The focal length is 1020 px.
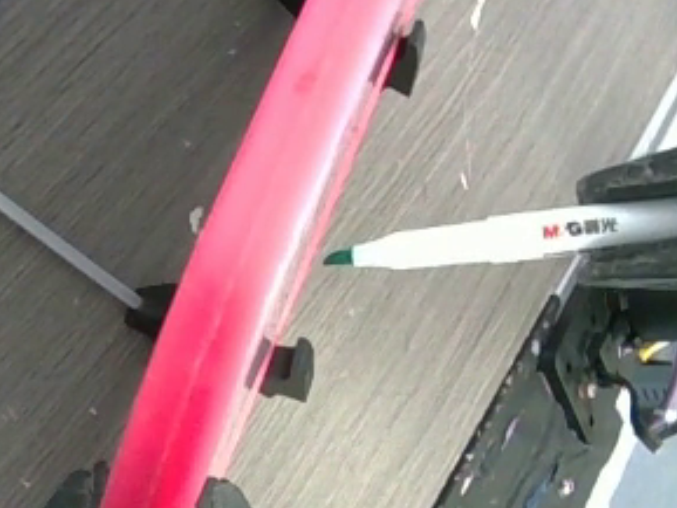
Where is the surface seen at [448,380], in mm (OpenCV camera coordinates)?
(51, 61, 495)

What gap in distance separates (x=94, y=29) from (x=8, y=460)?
145 mm

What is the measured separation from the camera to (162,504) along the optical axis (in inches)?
4.29

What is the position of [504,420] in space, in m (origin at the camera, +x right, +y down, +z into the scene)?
(0.083, 0.086, 0.531)

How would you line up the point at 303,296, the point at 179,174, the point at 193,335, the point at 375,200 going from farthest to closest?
the point at 375,200 > the point at 303,296 > the point at 179,174 > the point at 193,335

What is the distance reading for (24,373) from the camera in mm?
303

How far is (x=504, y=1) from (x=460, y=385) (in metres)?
0.201

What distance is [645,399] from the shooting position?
2.119 feet

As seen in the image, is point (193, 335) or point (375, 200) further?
point (375, 200)

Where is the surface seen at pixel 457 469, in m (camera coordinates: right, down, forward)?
(0.056, 0.105, 0.498)

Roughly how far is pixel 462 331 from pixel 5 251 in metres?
0.264

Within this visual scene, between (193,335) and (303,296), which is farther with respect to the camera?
(303,296)

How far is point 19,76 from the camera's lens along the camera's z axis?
31.1 centimetres

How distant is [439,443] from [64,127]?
24.7 cm

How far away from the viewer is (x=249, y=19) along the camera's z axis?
39.8 centimetres

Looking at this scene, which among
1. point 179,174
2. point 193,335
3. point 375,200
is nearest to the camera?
point 193,335

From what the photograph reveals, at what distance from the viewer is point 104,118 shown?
1.106 feet

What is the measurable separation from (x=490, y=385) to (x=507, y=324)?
0.113 feet

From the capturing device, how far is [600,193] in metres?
0.229

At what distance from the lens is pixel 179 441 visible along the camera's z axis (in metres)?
0.111

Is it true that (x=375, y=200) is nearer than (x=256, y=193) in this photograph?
No

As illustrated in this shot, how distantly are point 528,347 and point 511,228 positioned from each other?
13.36 inches

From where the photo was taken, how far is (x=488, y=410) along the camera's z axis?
52.4 centimetres
